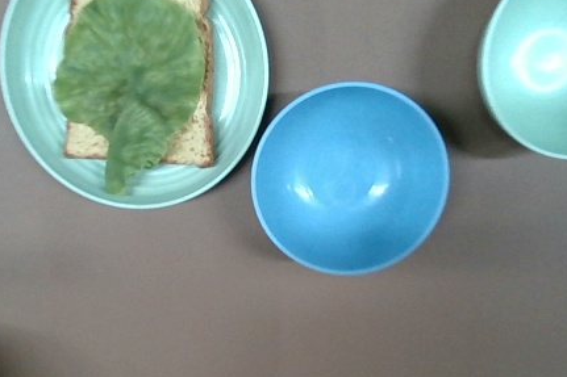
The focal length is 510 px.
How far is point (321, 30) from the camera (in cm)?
37.9
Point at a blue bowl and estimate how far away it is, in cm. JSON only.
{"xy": [349, 168], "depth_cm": 39.5}
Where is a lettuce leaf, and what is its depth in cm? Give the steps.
Position in the image: (130, 71)
Edge pixels: (65, 46), (183, 124)
Size in pixels = sqrt((183 - 65)^2 + (124 - 46)^2) = 141 px
Physical size: about 10.2 cm
Depth = focal length * physical size / size in pixels = 510 * 10.2 / 141 = 36.9 cm
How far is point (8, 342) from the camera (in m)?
0.46
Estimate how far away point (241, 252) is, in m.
0.43
